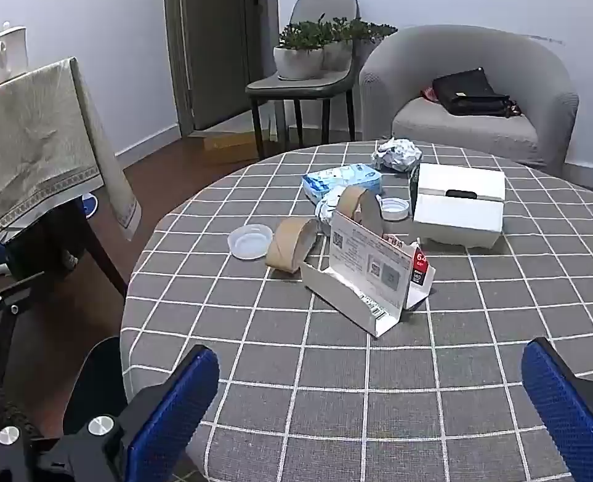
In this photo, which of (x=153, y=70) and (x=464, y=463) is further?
(x=153, y=70)

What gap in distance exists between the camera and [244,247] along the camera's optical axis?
33.7 cm

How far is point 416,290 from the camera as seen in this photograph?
10.34 inches

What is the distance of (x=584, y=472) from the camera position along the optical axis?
52 millimetres

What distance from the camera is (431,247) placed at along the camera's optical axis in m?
0.306

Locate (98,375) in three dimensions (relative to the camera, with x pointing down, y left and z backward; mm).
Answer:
(229, 355, -565)

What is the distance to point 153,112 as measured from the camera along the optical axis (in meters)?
2.290

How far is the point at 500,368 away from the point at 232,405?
0.524ft

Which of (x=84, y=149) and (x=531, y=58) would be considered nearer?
(x=84, y=149)

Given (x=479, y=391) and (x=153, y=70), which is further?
(x=153, y=70)

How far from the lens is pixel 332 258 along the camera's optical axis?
0.932ft

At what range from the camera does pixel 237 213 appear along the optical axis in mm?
390

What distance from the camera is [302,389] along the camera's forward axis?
0.680ft

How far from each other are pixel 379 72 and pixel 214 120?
1906 mm

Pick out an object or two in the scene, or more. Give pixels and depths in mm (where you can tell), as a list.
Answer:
- blue tissue pack (342, 181)
- clear plastic lid (250, 243)
- white box (459, 205): 286 mm
- grey armchair (468, 97): 1163 mm
- opened white carton (370, 276): 251 mm
- grey checked cloth (370, 374): 209 mm

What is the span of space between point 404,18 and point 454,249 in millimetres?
1602

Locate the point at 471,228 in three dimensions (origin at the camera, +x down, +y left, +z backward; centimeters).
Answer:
(-1.0, -13.9, -27.9)

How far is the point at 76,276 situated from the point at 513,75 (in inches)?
72.56
